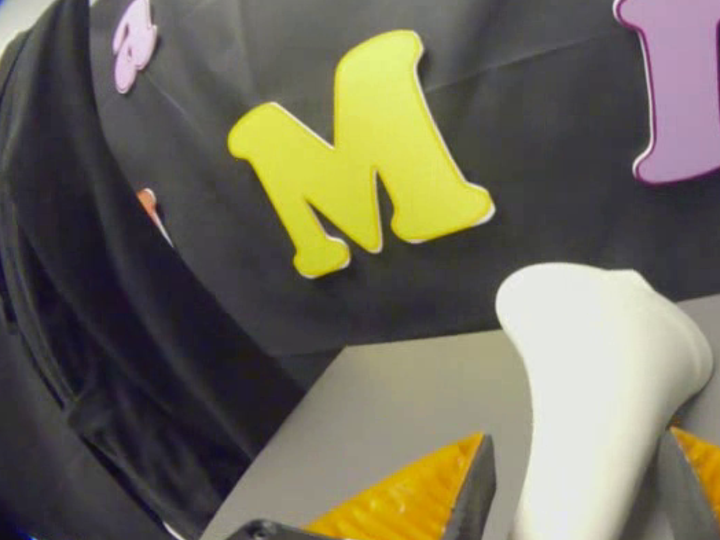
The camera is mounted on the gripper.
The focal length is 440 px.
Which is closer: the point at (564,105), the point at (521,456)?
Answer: the point at (521,456)
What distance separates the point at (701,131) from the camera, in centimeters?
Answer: 40.8 cm
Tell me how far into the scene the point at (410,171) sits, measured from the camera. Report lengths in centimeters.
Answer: 61.4 cm
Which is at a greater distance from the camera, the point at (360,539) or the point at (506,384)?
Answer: the point at (506,384)
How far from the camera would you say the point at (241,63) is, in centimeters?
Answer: 66.7 cm
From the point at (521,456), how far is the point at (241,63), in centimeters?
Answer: 75.2 cm
